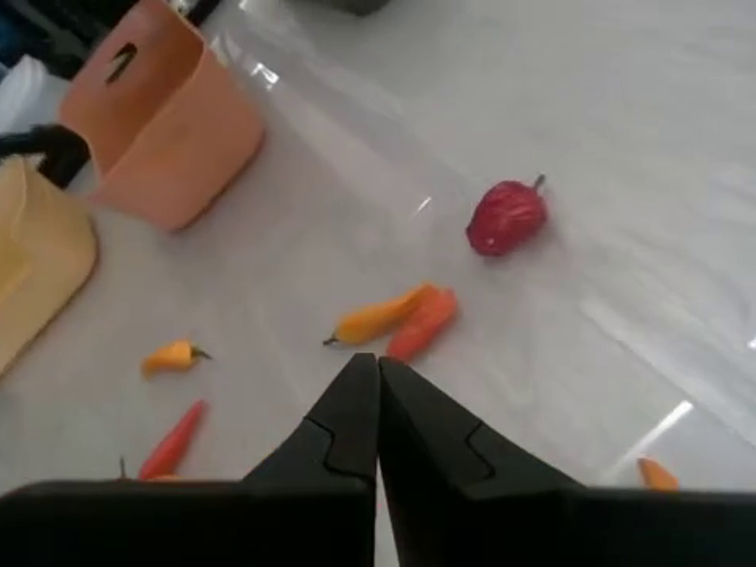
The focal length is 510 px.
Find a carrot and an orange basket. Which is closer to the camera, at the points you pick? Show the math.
Carrot: pixel (430, 320), depth ≈ 23.3 cm
Orange basket: pixel (147, 87), depth ≈ 49.0 cm
Depths: 23.3 < 49.0
Closer: carrot
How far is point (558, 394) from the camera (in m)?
0.200
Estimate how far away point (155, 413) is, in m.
0.335
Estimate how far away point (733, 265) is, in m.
0.184
